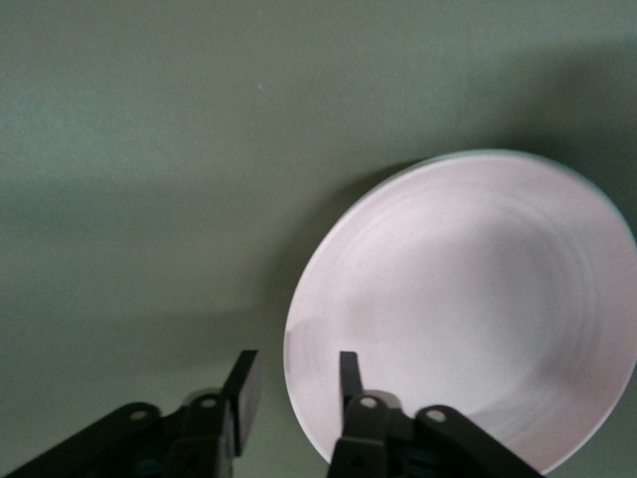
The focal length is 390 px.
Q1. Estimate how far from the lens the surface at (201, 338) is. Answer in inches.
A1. ~8.9 inches

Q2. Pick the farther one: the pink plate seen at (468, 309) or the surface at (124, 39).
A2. the pink plate seen at (468, 309)

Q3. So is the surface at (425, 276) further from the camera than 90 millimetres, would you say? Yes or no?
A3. yes

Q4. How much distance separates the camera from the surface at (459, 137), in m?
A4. ~0.209 metres

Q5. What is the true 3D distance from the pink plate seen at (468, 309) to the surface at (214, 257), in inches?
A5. ~5.8 inches

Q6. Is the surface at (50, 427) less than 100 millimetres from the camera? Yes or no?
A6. no

